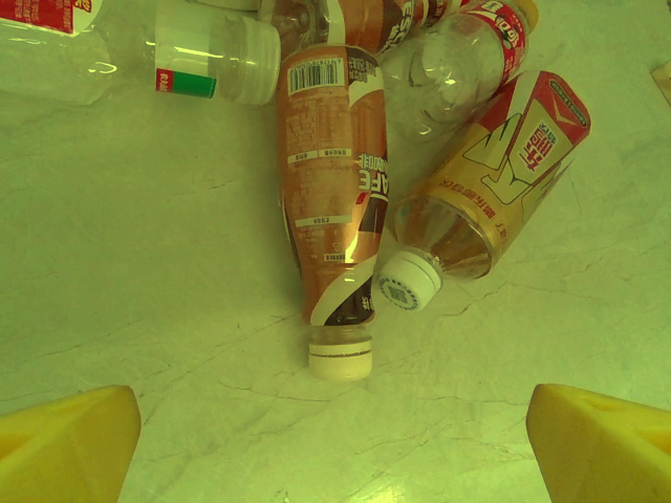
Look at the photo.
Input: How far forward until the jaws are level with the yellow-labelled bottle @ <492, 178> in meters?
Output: 0.146 meters
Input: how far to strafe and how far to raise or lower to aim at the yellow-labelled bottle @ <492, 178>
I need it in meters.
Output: 0.087 meters right and 0.012 meters up
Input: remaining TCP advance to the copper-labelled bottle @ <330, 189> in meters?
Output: 0.118 meters
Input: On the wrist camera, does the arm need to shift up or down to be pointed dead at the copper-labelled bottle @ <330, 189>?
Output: up
